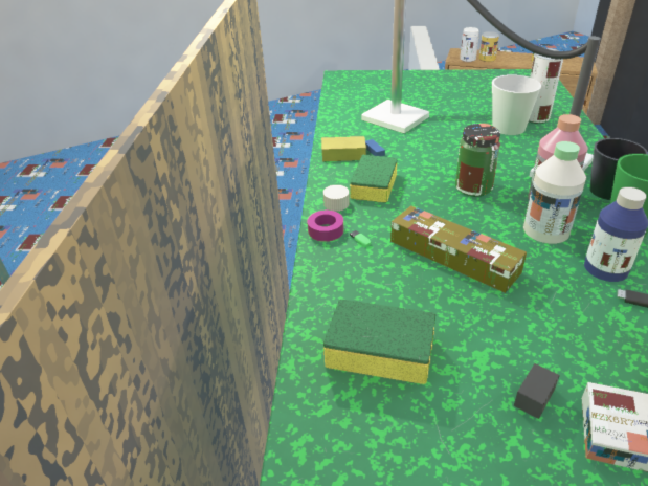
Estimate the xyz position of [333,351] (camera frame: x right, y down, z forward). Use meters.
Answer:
(0.010, 0.117, 0.588)

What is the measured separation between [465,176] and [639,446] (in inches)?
18.72

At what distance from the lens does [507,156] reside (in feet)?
3.193

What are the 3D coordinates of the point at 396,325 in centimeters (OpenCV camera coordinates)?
(8.0, 9.1, 60.2)

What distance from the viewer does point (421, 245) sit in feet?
2.457

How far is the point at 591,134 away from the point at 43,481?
40.29 inches

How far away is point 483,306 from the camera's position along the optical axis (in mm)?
674

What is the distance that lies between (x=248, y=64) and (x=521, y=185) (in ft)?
2.080

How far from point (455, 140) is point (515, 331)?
19.40 inches

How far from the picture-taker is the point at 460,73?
130.2 centimetres

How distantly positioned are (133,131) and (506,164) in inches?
24.73

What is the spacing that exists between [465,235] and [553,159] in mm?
155

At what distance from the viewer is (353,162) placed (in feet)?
3.203

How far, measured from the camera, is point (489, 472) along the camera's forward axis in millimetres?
501

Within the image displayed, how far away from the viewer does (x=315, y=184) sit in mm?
922

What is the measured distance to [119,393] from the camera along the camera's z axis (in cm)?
55.9

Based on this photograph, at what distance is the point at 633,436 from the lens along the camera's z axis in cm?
49.2

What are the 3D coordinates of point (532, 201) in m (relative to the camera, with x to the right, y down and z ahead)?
(0.294, -0.059, 0.759)
